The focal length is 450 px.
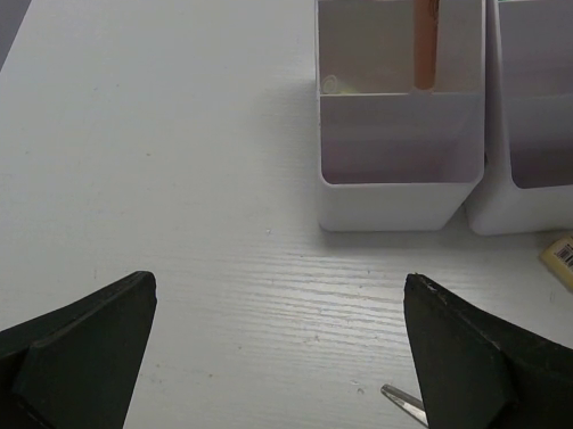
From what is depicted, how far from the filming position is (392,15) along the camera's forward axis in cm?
26.5

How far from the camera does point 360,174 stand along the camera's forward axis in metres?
0.333

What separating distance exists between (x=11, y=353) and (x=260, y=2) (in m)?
0.408

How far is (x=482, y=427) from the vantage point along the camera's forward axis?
0.279ft

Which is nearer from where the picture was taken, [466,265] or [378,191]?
[378,191]

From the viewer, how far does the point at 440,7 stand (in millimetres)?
260

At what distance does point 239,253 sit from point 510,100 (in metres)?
0.196

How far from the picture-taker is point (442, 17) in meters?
0.265

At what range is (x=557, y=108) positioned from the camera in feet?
0.853

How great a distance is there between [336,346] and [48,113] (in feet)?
0.999

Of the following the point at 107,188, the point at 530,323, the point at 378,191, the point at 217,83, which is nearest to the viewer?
the point at 378,191

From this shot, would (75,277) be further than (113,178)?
No

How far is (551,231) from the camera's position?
0.312 metres

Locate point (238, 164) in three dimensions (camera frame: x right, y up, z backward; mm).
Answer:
(-37, 39, -350)

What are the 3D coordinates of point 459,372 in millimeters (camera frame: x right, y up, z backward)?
(39, -35, -97)

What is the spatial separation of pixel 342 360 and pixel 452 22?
8.59 inches

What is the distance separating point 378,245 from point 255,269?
0.088 meters

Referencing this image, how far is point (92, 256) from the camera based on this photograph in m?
0.325

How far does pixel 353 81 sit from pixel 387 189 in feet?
0.321

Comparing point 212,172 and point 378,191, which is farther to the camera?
point 212,172

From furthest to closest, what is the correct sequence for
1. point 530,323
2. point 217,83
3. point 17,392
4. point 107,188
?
point 217,83 → point 107,188 → point 530,323 → point 17,392

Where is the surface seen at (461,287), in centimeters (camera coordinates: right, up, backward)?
(11.9, -5.0, -29.9)

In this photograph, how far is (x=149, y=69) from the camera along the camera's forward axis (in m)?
0.394
